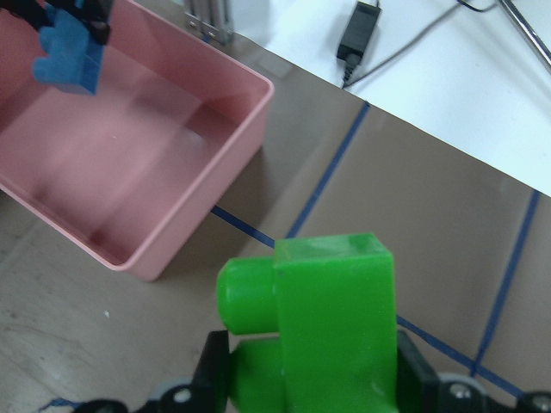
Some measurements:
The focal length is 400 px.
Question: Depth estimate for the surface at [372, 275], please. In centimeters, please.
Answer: 12.9 cm

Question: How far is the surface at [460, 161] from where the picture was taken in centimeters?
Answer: 50.7 cm

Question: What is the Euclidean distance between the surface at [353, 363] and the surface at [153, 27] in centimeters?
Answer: 44.1 cm

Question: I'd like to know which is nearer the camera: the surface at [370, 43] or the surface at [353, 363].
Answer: the surface at [353, 363]

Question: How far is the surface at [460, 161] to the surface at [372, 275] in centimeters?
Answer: 43.6 cm

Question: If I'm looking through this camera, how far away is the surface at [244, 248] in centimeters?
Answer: 45.2 cm

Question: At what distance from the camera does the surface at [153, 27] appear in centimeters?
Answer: 45.2 cm

